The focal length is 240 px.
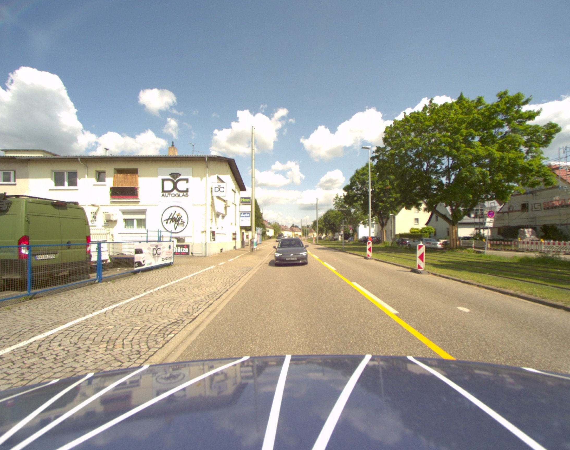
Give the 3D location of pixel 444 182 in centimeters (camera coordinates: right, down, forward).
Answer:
(1645, -431, 2441)

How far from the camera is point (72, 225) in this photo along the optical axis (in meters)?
7.61

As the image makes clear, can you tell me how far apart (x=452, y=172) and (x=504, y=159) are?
10.1 meters

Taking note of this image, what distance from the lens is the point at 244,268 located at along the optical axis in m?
12.3

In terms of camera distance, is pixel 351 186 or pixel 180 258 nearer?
pixel 180 258

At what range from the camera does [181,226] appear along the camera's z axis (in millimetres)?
17418

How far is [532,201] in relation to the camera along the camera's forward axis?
2713cm

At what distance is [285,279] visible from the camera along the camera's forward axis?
29.5 feet

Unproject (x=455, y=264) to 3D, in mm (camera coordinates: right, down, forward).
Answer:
(10006, 2320, 13551)

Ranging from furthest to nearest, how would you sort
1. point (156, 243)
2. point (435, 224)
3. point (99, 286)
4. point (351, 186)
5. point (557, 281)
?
1. point (435, 224)
2. point (351, 186)
3. point (156, 243)
4. point (557, 281)
5. point (99, 286)

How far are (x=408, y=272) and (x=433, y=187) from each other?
62.0ft

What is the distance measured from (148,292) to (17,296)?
10.5 ft

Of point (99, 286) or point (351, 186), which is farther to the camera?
point (351, 186)

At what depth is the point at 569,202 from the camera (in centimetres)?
2349

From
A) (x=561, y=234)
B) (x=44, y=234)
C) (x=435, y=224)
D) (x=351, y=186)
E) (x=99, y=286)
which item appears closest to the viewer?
(x=44, y=234)

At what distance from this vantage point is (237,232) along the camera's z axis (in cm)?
2614

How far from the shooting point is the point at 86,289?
24.1 ft

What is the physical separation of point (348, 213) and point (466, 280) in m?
50.4

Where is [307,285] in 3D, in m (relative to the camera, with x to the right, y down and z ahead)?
(0.76, 2.04, 7.77)

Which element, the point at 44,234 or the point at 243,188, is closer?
the point at 44,234

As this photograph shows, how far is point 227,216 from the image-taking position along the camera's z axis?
22.0 metres

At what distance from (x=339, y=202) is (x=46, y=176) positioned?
49.6 metres

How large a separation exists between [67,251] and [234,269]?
6618 millimetres
